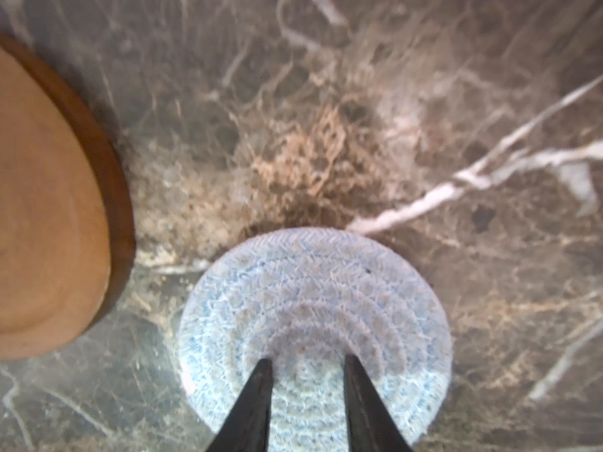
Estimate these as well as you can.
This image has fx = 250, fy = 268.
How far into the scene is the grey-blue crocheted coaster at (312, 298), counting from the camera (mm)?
about 88 millimetres
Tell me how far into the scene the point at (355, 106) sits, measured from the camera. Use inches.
about 3.0 inches
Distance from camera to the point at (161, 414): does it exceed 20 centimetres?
no
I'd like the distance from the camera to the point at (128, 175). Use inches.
about 3.4 inches
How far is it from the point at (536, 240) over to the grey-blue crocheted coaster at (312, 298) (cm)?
about 7.8 centimetres
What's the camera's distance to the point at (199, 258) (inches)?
about 3.7 inches
